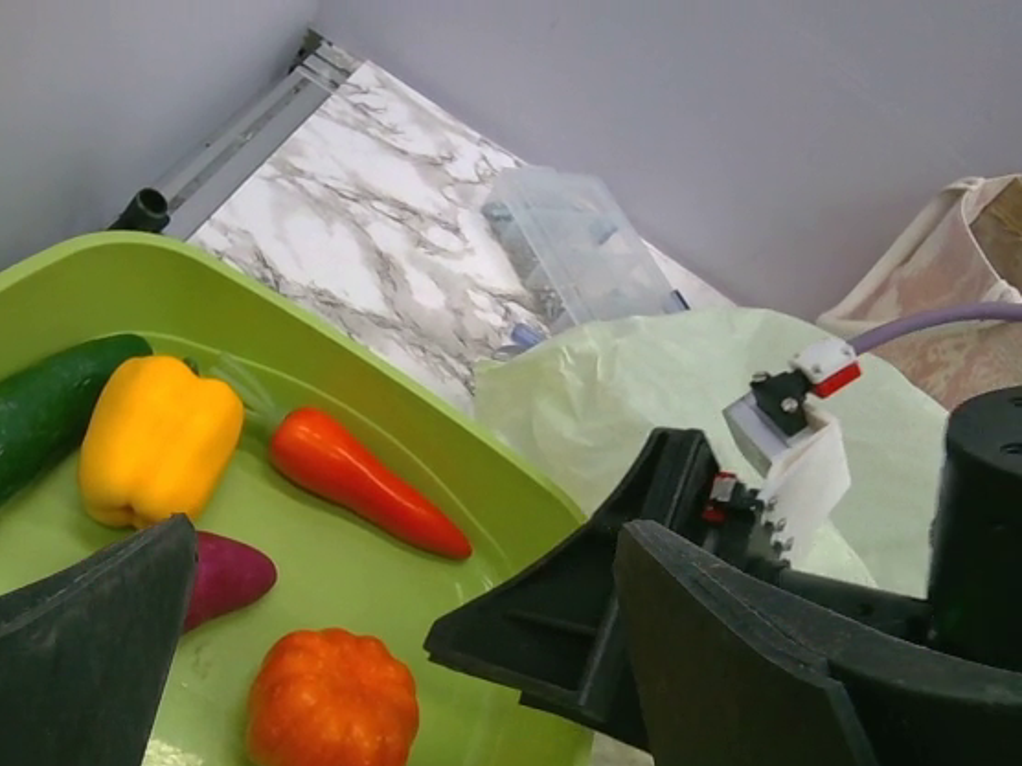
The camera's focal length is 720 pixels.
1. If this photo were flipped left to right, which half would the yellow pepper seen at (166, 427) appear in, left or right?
right
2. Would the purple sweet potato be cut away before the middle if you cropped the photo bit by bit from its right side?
no
